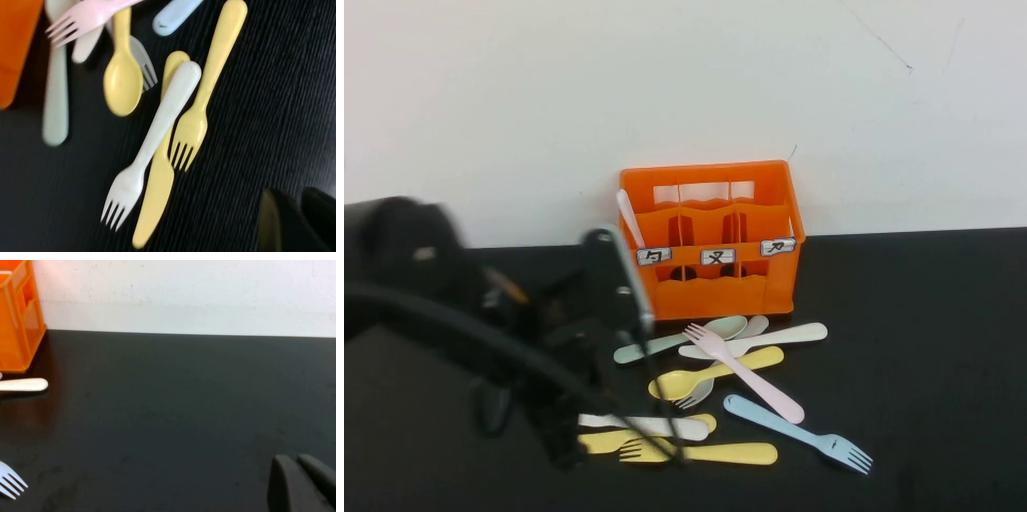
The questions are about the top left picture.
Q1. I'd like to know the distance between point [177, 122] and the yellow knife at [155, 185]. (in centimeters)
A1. About 6.1 cm, straight-line.

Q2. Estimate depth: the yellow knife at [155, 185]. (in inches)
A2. I'd say 11.4 in.

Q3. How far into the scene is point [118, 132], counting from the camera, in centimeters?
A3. The camera is 29.7 cm from point [118, 132].

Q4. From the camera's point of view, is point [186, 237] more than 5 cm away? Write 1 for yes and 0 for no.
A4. 1

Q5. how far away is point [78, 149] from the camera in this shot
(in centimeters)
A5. It's about 29.8 cm away.

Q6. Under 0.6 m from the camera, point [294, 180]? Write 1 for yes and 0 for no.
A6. 1

